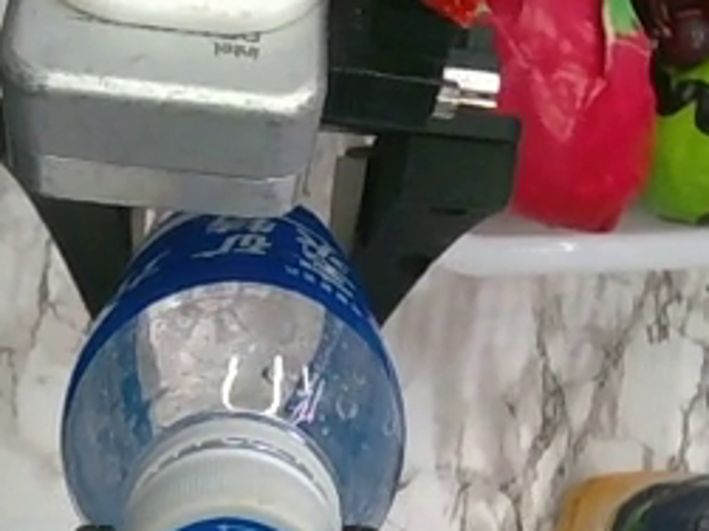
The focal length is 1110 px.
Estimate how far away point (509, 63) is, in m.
0.405
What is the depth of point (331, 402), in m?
0.174
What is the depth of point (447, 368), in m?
0.487
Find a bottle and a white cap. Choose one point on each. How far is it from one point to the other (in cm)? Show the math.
Bottle: at (235, 402), depth: about 16.4 cm
White cap: at (230, 523), depth: about 13.3 cm
Difference across the image: about 1.5 cm
Depth difference = 16.4 - 13.3 = 3.1 cm
Straight-line distance = sqrt(difference across the image^2 + depth difference^2) = sqrt(1.5^2 + 3.1^2) = 3.4 cm
